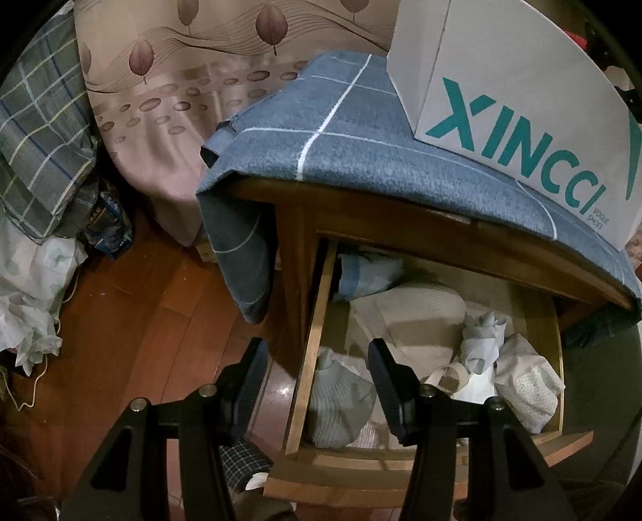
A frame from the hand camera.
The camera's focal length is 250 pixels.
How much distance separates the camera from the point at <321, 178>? About 3.5 inches.
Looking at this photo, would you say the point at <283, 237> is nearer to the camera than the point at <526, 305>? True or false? True.
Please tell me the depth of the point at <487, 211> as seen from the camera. About 3.2 inches.
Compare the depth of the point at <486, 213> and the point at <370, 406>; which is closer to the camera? The point at <486, 213>.
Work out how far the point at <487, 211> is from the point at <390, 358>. About 2.9 inches.
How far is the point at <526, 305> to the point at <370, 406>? About 12.6 inches.
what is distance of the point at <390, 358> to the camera About 3.7 inches.
